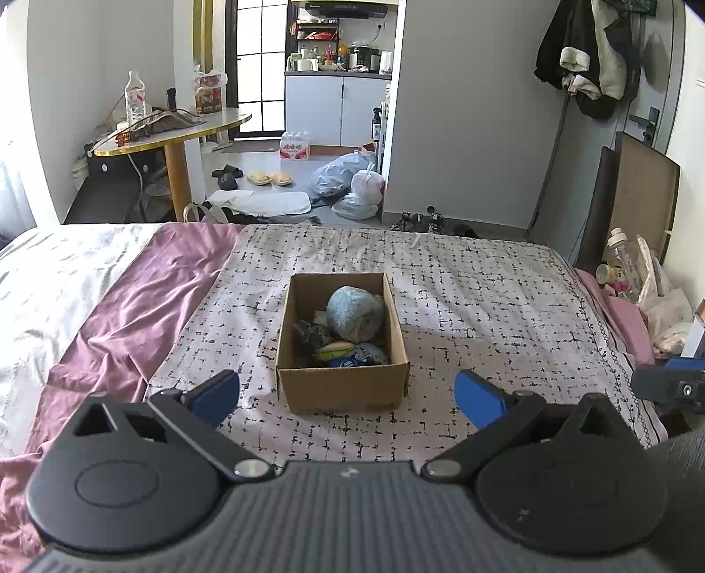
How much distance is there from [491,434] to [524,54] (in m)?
1.838

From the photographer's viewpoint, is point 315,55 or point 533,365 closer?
point 533,365

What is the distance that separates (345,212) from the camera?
1.838 metres

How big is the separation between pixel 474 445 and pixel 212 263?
75.8 cm

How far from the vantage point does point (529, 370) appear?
1.690ft

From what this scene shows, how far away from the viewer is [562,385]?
485 mm

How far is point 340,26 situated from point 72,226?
2.844m

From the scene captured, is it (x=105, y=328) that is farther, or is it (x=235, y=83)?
(x=235, y=83)

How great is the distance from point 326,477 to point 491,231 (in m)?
1.990

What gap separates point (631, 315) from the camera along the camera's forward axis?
606 millimetres

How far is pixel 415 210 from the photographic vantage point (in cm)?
181.4

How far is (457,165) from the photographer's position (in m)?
1.611

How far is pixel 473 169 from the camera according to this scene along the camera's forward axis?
1620 millimetres

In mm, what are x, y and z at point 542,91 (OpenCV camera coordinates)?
(1016, -1070, 1258)

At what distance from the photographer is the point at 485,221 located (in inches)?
71.78

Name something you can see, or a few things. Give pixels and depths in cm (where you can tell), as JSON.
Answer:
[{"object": "round table", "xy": [176, 135], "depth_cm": 74.8}, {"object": "brown cardboard box", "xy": [340, 390], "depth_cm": 39.7}, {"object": "purple sheet", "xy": [132, 307], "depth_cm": 58.9}, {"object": "patterned bedspread", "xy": [485, 307], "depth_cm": 64.5}, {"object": "fuzzy blue-grey ball", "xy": [355, 313], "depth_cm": 48.3}, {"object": "white sheet", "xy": [44, 281]}]

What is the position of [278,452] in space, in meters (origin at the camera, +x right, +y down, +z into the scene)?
(-0.091, 0.204, 0.385)

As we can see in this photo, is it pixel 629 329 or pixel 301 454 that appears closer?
pixel 301 454
